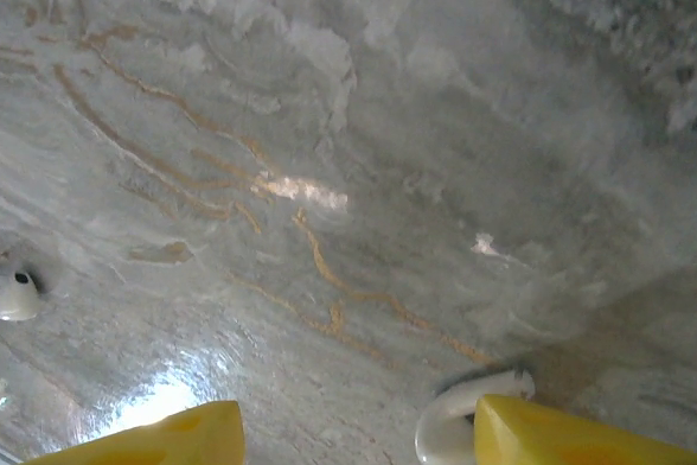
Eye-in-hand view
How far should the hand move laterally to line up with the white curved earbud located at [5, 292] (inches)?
Left by 4.7 inches
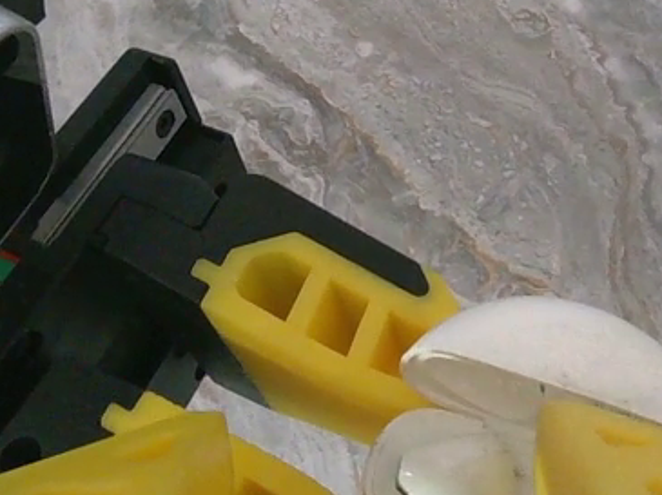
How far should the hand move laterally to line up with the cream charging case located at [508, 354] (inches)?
Right by 0.7 inches
